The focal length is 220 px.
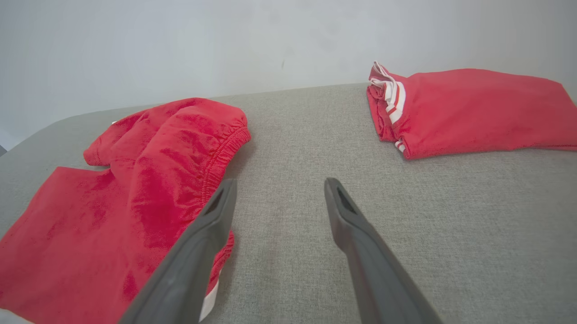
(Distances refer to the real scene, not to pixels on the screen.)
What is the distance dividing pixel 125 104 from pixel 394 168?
73.0cm

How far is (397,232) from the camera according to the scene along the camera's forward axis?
16.1cm

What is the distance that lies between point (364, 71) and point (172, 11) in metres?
0.434

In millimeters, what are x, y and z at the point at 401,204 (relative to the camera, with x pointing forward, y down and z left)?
(176, 35, -91)

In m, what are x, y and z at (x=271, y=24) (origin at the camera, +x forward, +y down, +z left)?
(0.456, -0.285, 0.035)

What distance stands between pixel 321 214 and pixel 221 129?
0.398ft

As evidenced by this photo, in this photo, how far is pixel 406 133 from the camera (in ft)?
0.685

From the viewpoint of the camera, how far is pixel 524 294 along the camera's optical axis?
0.124m

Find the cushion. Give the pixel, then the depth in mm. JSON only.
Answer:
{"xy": [468, 108], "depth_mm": 220}

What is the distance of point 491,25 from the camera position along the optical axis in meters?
0.402

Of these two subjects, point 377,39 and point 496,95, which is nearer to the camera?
point 496,95

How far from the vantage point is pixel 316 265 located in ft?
0.508

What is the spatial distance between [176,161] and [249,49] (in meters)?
0.401

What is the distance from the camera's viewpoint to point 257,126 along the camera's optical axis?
290mm

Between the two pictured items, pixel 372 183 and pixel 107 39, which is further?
pixel 107 39

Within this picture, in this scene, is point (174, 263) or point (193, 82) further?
point (193, 82)

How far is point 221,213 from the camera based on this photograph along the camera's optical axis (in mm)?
85

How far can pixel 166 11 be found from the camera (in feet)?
1.515
